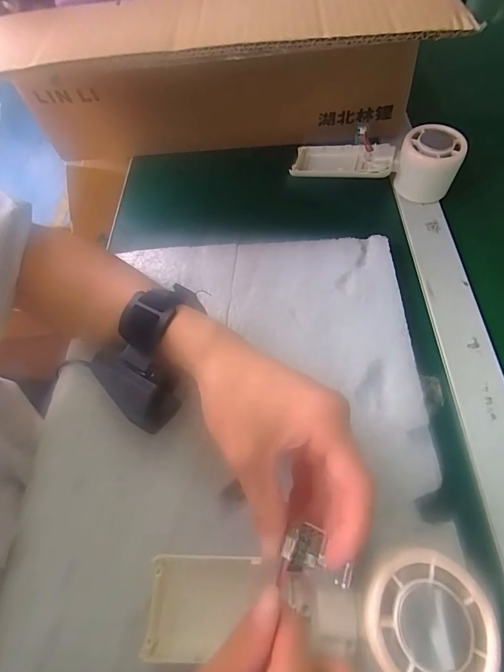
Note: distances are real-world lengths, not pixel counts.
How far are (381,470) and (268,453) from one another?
103 mm

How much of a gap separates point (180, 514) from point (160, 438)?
0.051 m

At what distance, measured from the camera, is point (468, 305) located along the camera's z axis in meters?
0.310

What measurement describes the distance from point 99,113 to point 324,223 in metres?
0.272

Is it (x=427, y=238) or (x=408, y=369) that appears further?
(x=427, y=238)

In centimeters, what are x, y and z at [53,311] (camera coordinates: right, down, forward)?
(-15.1, -2.1, 29.2)

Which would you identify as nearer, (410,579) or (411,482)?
(410,579)

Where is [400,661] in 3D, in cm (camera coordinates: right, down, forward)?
(6.5, 13.8, 18.2)

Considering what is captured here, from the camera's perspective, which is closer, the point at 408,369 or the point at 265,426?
the point at 265,426

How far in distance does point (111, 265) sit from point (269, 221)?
0.680ft

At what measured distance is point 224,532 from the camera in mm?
259

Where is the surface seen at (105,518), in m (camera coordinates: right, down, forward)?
(-0.095, 0.115, 0.266)

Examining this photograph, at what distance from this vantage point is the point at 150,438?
28.5cm

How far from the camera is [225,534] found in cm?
25.8

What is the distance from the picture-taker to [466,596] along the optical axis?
18.6 centimetres

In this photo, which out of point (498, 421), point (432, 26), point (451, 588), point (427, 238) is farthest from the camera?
point (427, 238)

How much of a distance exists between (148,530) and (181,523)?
0.068ft

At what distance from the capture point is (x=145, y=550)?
258mm

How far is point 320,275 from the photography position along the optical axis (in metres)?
0.323

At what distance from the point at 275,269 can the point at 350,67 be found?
19.9cm

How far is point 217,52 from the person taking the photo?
0.233m

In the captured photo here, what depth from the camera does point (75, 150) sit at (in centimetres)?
42.8

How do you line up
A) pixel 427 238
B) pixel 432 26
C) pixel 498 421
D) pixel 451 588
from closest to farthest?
1. pixel 451 588
2. pixel 432 26
3. pixel 498 421
4. pixel 427 238
